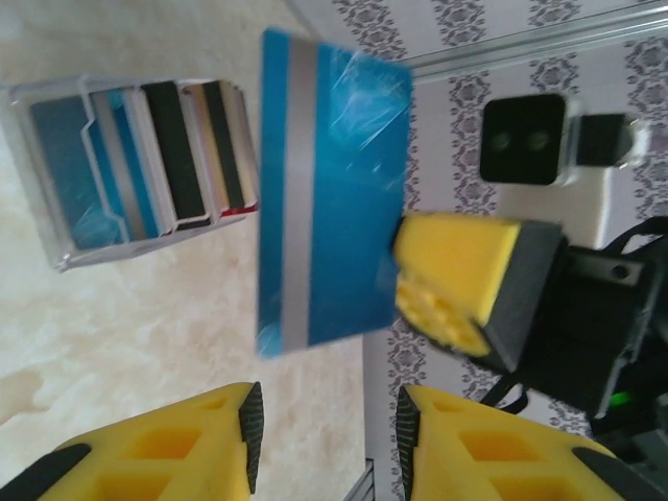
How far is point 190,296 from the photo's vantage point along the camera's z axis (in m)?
0.350

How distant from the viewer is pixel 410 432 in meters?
0.081

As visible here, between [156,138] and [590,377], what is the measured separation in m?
0.253

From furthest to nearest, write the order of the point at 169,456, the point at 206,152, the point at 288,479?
the point at 288,479 → the point at 206,152 → the point at 169,456

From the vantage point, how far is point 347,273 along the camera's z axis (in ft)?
0.413

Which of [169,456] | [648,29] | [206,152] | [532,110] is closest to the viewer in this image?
[169,456]

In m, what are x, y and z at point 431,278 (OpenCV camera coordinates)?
(0.034, 0.008, 0.133)

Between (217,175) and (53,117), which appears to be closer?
(53,117)

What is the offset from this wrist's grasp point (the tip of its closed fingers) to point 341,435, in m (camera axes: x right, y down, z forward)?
(0.022, 0.252, 0.551)

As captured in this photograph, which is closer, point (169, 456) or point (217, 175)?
point (169, 456)

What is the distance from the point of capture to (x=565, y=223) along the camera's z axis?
187 mm

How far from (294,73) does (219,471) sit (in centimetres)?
9.1

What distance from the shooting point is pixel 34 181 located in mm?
236

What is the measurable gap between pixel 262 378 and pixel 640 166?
2.098 ft

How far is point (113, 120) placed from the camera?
22.8 cm

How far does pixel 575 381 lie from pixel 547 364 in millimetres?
11

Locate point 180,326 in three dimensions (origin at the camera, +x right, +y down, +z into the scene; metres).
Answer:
(-0.121, 0.059, 0.338)

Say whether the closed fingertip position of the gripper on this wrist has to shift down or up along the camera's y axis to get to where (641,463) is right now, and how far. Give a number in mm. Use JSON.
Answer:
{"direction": "down", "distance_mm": 77}

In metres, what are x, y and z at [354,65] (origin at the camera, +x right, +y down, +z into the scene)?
(0.008, -0.053, 0.115)

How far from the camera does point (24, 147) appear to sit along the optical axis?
0.761 ft

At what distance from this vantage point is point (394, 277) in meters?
0.139

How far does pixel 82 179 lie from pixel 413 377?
0.645 meters

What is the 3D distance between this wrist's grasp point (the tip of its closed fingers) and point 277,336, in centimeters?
2.8

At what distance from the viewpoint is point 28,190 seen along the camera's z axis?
23.3 cm

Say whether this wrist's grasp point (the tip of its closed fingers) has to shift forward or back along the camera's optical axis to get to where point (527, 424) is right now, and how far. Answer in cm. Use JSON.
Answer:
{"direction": "back", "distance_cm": 2.4}

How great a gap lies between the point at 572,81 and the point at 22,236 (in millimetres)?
775

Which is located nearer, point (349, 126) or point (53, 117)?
point (349, 126)
